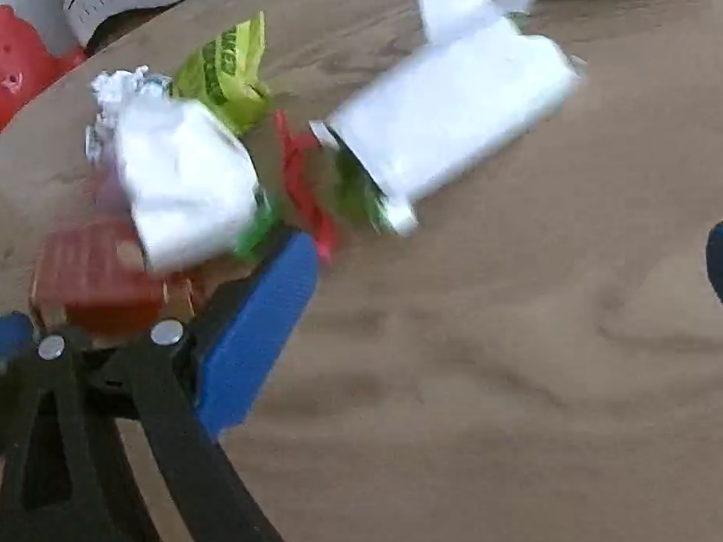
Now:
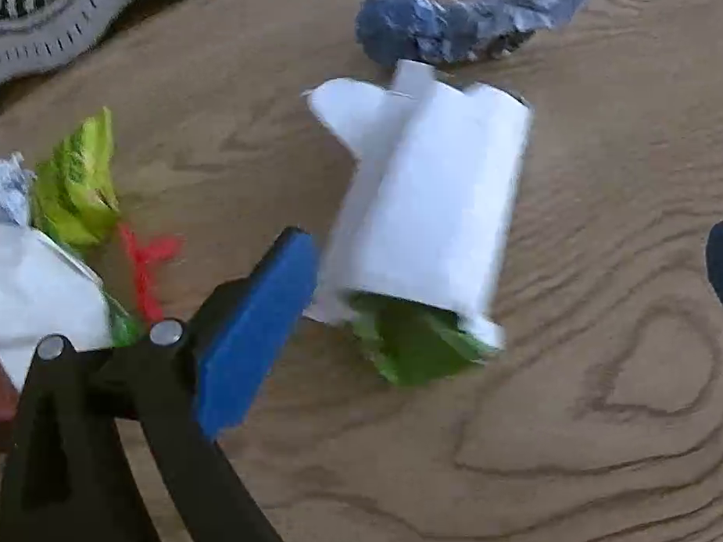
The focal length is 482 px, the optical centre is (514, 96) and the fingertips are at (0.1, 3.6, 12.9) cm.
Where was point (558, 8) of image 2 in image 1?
out of view
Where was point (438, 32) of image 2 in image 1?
out of view
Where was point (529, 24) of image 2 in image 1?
out of view
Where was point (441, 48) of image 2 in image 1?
out of view
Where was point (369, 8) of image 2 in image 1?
out of view
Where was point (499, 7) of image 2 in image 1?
out of view
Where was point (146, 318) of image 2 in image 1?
[292, 200]
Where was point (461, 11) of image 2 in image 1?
out of view
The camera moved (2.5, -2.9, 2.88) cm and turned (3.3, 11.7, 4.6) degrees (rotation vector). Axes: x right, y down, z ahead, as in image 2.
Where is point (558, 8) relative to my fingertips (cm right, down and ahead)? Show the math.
Match in image 1: out of view, so can't triangulate
Estimated depth ≈ 22.4 cm
Right of the camera = (x − centre x) × depth / focal length = (558 − 514) × 22.4 / 482 = 2.0 cm
Down from the camera = (y − centre y) × depth / focal length = (8 − 96) × 22.4 / 482 = -4.1 cm
From the fingertips = (right, down, depth) − fingertips = (2.0, -4.1, 22.4) − (0.1, 3.6, 12.9) = (1.9, -7.7, 9.5) cm
Between the fingers? no
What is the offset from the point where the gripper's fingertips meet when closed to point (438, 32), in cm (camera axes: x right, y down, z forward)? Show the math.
Match in image 1: out of view, so can't triangulate
Estimated depth ≈ 22.8 cm
Right of the camera = (x − centre x) × depth / focal length = (438 − 514) × 22.8 / 482 = -3.6 cm
Down from the camera = (y − centre y) × depth / focal length = (32 − 96) × 22.8 / 482 = -3.0 cm
From the fingertips = (right, down, depth) − fingertips = (-3.6, -3.0, 22.8) − (0.1, 3.6, 12.9) = (-3.7, -6.6, 9.9) cm
Between the fingers? no
